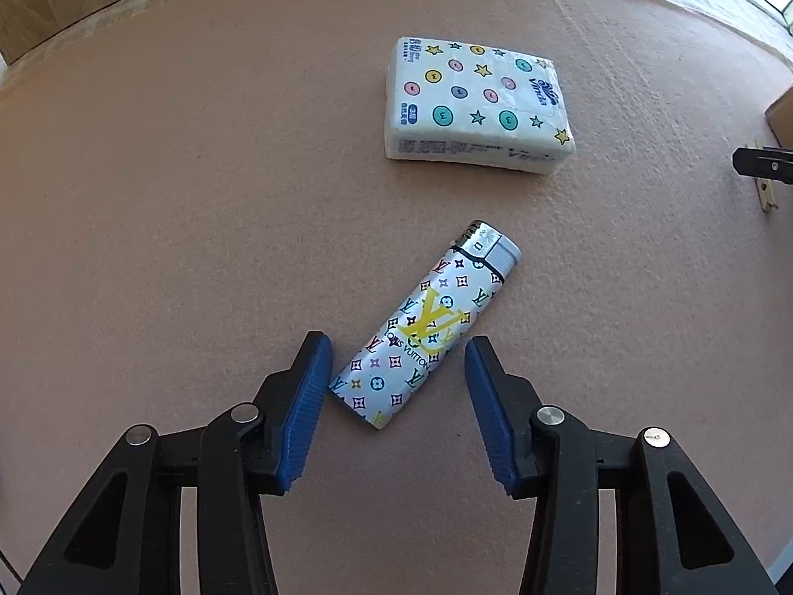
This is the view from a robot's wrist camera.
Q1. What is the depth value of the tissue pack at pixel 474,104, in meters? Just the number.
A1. 0.129

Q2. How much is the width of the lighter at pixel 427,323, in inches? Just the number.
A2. 0.9

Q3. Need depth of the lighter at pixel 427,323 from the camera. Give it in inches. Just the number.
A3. 4.7

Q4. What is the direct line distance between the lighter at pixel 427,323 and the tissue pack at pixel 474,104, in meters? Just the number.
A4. 0.080

